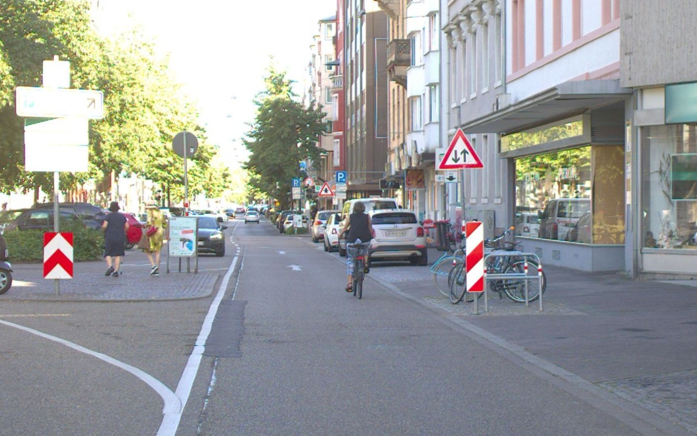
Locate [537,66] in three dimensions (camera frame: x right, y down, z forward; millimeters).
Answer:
(5246, -4202, 49678)

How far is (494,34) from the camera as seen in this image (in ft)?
198

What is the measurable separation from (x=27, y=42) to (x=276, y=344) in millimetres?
35614

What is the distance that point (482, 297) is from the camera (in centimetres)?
2942

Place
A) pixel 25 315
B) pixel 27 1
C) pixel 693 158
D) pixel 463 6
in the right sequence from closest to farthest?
pixel 25 315 < pixel 693 158 < pixel 27 1 < pixel 463 6

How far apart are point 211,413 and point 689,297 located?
15.0 metres

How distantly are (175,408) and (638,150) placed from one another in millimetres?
26715

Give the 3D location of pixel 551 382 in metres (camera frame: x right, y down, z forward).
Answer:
(1.74, 1.41, 15.34)

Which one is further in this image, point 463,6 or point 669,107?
point 463,6

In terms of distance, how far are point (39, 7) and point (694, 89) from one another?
26.8 metres

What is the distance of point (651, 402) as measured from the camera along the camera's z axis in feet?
44.8

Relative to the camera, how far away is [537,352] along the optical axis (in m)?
18.6

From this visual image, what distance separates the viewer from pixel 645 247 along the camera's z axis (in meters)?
34.8

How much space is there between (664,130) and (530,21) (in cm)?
1751

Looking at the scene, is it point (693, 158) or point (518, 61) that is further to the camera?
point (518, 61)

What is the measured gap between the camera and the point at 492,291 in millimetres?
31363

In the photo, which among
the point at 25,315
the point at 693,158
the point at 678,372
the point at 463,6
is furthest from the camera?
the point at 463,6

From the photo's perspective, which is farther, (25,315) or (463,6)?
(463,6)

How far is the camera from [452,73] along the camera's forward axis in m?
68.8

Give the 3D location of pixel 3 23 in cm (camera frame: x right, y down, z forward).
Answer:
(-978, -547, 5092)

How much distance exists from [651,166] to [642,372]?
1866 cm

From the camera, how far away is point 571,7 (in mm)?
43864

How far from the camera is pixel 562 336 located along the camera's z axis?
813 inches
